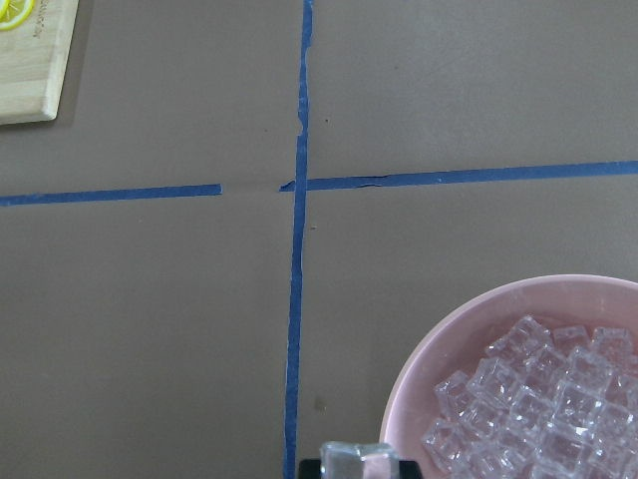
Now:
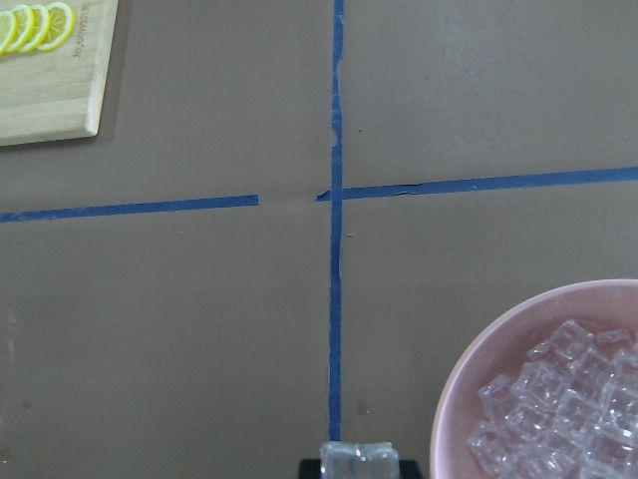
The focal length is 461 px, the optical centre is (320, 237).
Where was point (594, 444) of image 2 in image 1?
[546, 442]
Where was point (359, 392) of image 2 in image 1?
[317, 387]
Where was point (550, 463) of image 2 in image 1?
[502, 461]
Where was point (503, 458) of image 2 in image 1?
[457, 456]
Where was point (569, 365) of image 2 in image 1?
[525, 362]
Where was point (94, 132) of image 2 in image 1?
[52, 116]
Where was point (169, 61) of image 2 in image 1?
[134, 44]
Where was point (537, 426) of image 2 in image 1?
[491, 423]
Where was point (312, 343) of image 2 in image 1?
[271, 337]
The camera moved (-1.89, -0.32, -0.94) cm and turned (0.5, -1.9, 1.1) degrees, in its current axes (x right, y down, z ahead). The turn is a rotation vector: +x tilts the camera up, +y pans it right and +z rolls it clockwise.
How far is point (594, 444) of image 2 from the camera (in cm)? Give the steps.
Match in image 1: (546, 442)
Lens distortion: small
Corrected for the turn = (546, 442) rotated by (-0.5, 1.9, -1.1) degrees = (570, 446)
Disparity in x = 570 - 594 = -24 px
Pixels from centre = 570 - 320 = 250 px
Depth = (focal length * move right - pixels from centre * move ahead) / disparity = (461 * (-1.89) - 250 * (-0.94)) / (-24) = (-871.29 - (-235)) / (-24) = -636.29 / (-24) = 26.5 cm
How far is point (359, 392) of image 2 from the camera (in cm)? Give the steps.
Match in image 1: (317, 387)
Lens distortion: small
Corrected for the turn = (317, 387) rotated by (-0.5, 1.9, -1.1) degrees = (335, 391)
Disparity in x = 335 - 359 = -24 px
Pixels from centre = 335 - 320 = 15 px
Depth = (focal length * move right - pixels from centre * move ahead) / disparity = (461 * (-1.89) - 15 * (-0.94)) / (-24) = (-871.29 - (-14.1)) / (-24) = -857.19 / (-24) = 35.7 cm
